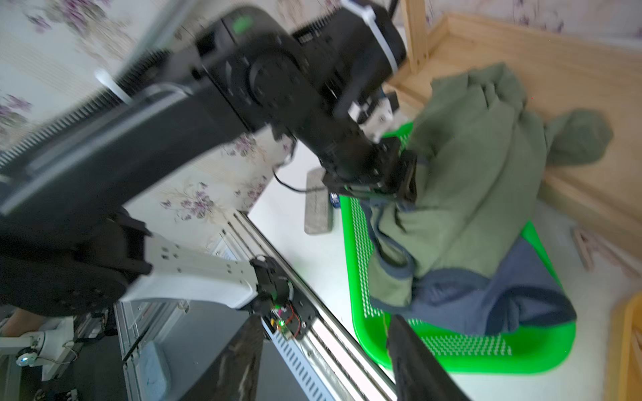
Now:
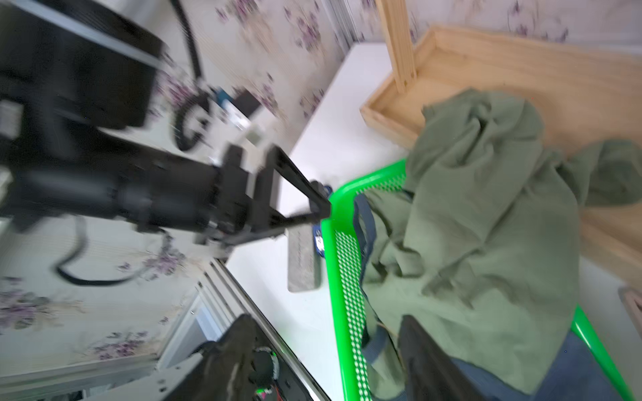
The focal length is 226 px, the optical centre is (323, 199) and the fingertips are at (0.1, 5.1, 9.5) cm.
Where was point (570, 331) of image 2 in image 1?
[520, 236]
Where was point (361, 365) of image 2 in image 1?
[365, 277]
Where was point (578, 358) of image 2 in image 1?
[525, 254]
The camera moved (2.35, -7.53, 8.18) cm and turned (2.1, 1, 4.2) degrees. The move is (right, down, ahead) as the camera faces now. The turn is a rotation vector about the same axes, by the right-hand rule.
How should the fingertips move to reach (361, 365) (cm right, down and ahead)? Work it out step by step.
Match in image 1: (365, 277)
Lens distortion: small
Corrected for the turn = (365, 277) rotated by (-2.1, -1, -4.2) degrees = (367, 283)
Parallax in y = 283 - 365 = -82 px
Pixels from centre = 283 - 199 = 84 px
Depth = (focal length * move down - pixels from centre * move ahead) / parallax = (226 * (-7.53) - 84 * 8.18) / (-82) = (-1701.78 - 687.12) / (-82) = -2388.9 / (-82) = 29.1 cm
Right of the camera ~ 4.9 cm
Down from the camera ~ 20.0 cm
From the fingertips = (right, down, depth) - fingertips = (4.9, 20.0, 29.1) - (0.1, 5.1, 9.5) = (4.8, 14.9, 19.6) cm
Between the fingers? no
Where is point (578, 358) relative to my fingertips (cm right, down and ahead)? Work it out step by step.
Match in image 1: (525, 254)
Lens distortion: small
Corrected for the turn = (525, 254) rotated by (-2.1, -1, -4.2) degrees = (523, 247)
Parallax in y = 247 - 358 = -111 px
Pixels from centre = 247 - 199 = 48 px
Depth = (focal length * move down - pixels from centre * move ahead) / parallax = (226 * (-7.53) - 48 * 8.18) / (-111) = (-1701.78 - 392.64) / (-111) = -2094.42 / (-111) = 18.9 cm
Right of the camera ~ 21.5 cm
Down from the camera ~ 12.6 cm
From the fingertips = (right, down, depth) - fingertips = (21.5, 12.6, 18.9) - (0.1, 5.1, 9.5) = (21.4, 7.5, 9.4) cm
Between the fingers? no
